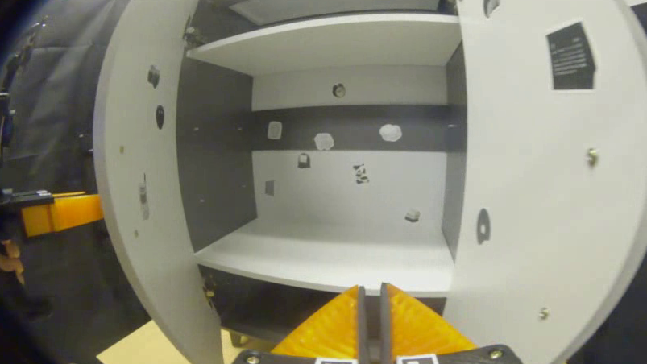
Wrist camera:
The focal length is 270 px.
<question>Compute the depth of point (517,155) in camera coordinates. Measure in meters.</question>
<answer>0.138m</answer>
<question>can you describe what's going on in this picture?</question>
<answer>a cabinet stands with its doors wide open, showing mostly bare shelves and a white and dark grey interior with stickers or patches scattered on it. orange gripper fingers poke in from the bottom, and another orange piece shows at the left. dark material hangs off to the left side.</answer>
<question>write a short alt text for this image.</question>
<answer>wide-angle view of an open, mostly empty white and grey cabinet with orange gripper fingers in front.</answer>
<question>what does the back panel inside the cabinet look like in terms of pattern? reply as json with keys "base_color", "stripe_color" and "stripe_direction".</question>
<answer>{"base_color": "white", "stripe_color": "dark grey", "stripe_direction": "horizontal"}</answer>
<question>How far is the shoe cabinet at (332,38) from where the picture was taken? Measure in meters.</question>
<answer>0.338m</answer>
